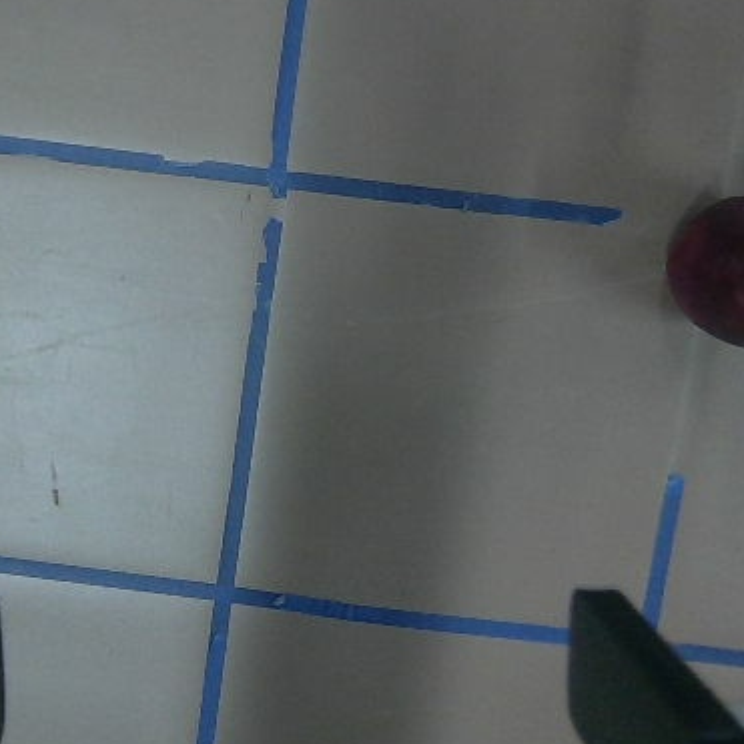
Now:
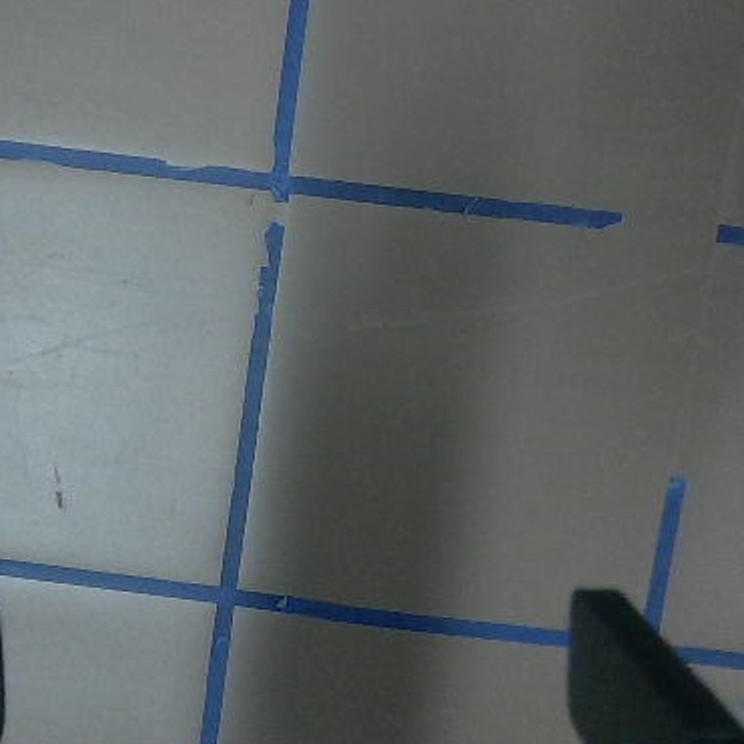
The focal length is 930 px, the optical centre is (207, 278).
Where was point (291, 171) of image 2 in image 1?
[290, 167]
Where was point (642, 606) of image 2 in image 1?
[641, 605]
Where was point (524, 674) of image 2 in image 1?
[522, 672]
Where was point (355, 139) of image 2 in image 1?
[354, 134]
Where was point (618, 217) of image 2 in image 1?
[618, 213]
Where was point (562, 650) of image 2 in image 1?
[562, 648]
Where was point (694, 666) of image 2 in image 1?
[694, 665]
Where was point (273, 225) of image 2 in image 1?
[271, 221]
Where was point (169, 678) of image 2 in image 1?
[167, 676]
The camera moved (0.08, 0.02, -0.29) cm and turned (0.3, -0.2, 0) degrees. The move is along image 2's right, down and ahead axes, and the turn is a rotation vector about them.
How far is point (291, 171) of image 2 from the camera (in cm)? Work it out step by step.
Same point in image 1: (290, 167)
Lens distortion: small
Without the rotation = (290, 167) rotated by (-0.3, 0.2, 0) degrees = (293, 172)
Disparity in x = 293 - 291 = 2 px, too small to triangulate
Depth by eye ≈ 50.4 cm
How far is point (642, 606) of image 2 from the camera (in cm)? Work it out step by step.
Same point in image 1: (641, 605)
Lens distortion: small
Without the rotation = (641, 605) rotated by (-0.3, 0.2, 0) degrees = (646, 611)
Disparity in y = 611 - 606 = 5 px, too small to triangulate
Depth by eye ≈ 52.5 cm
